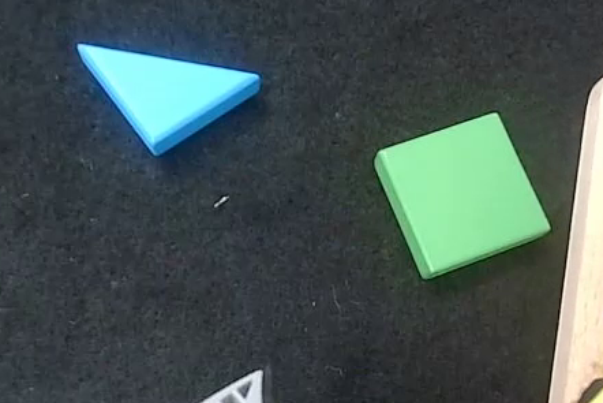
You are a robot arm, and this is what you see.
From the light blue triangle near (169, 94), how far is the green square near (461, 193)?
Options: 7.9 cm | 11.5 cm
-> 7.9 cm
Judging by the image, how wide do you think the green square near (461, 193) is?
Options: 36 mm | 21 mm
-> 36 mm
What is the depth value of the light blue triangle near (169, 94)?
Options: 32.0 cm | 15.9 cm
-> 15.9 cm
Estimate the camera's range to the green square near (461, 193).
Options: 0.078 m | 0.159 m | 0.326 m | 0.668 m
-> 0.159 m
